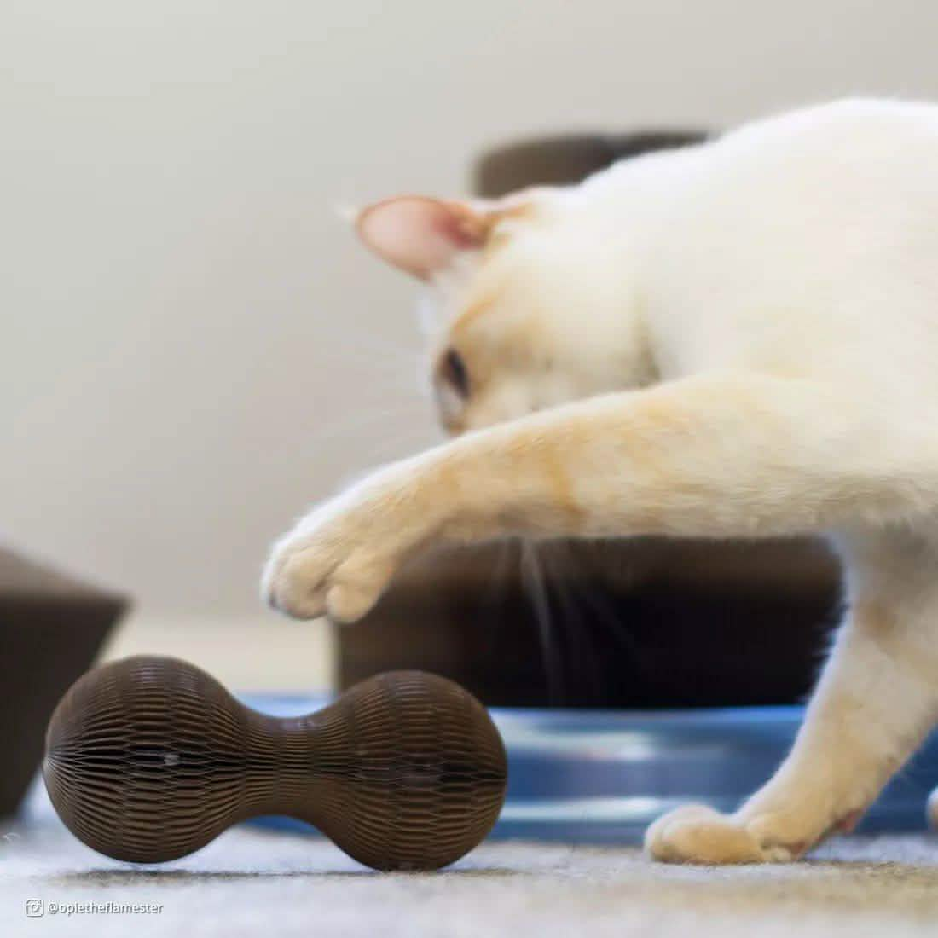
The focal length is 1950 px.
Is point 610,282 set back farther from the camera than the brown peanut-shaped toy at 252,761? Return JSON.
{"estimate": true}
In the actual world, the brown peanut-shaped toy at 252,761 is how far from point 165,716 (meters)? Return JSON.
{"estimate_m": 0.04}
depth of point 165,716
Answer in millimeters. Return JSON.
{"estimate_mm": 578}
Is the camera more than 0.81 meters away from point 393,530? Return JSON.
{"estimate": false}
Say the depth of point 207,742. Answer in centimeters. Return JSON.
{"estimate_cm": 58}
